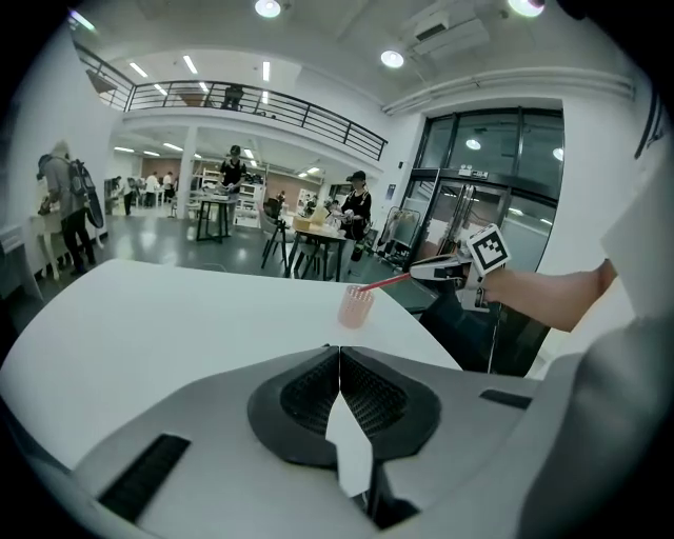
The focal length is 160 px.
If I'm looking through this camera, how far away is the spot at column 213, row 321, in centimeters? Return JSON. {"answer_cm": 30.4}
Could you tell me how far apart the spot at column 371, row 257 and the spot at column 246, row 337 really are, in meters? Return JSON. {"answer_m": 4.464}
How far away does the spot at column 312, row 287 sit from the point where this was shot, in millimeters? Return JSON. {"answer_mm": 583}
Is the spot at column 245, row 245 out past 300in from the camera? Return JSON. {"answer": false}
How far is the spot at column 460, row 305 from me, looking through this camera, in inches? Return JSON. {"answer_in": 29.5}
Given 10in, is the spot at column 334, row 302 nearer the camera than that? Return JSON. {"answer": false}
